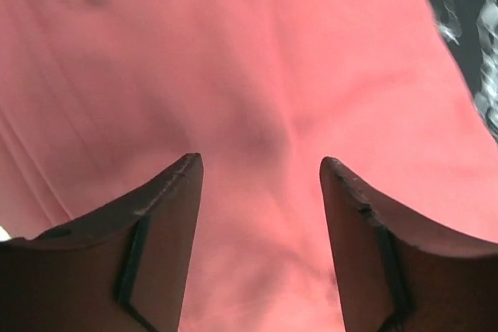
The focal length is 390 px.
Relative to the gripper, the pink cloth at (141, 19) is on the left.
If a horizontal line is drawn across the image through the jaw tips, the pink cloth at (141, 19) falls above it.
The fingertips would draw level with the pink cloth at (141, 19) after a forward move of 4.1 cm.
